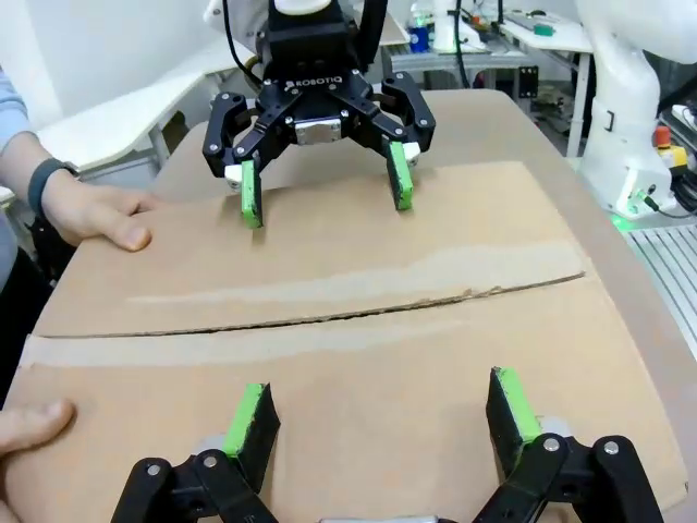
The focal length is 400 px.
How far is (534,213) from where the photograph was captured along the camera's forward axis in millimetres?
224

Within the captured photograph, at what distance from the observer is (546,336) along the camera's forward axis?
16.2cm

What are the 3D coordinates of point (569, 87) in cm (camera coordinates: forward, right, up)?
(268.7, 182.3, 149.0)

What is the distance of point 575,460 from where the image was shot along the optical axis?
86 millimetres

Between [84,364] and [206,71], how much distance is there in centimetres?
166.8

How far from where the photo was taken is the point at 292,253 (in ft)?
0.744

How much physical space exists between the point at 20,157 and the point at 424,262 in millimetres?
379

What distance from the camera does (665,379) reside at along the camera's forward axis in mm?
228

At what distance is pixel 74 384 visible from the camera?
163 millimetres

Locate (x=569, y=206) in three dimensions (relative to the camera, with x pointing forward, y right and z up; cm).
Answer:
(39.0, 24.5, 6.8)

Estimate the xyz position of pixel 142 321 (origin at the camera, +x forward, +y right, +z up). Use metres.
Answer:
(0.201, -0.117, -0.031)

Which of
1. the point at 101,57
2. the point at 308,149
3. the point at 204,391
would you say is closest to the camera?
the point at 204,391

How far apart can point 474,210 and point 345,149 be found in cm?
33.4

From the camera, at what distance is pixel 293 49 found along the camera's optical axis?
0.227m

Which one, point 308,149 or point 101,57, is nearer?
point 308,149

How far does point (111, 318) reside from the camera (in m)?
0.204

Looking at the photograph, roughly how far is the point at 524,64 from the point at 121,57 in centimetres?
186.2

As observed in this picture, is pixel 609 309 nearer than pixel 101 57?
Yes

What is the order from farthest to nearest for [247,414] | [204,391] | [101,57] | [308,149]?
[101,57] > [308,149] > [204,391] > [247,414]

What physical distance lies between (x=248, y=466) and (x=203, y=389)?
70 mm

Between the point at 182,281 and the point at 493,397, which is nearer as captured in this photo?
the point at 493,397

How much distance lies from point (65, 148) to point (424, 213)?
1013mm

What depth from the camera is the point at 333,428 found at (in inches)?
5.46
